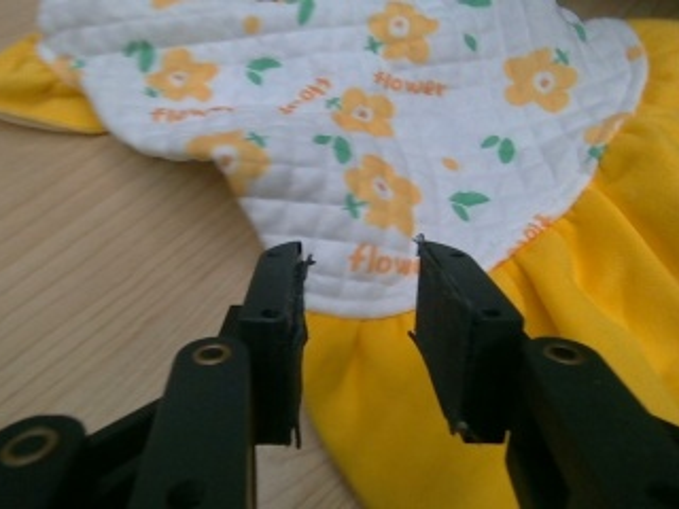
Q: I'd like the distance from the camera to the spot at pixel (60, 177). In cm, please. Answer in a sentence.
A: The distance from the camera to the spot at pixel (60, 177) is 17.5 centimeters.
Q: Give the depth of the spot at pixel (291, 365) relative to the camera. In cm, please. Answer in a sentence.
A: The spot at pixel (291, 365) has a depth from the camera of 7.6 centimeters.
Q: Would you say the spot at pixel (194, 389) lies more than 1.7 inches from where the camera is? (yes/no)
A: Yes.
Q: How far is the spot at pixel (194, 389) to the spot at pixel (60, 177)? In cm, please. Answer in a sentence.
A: In the real scene, the spot at pixel (194, 389) and the spot at pixel (60, 177) are separated by 15.2 centimeters, point to point.
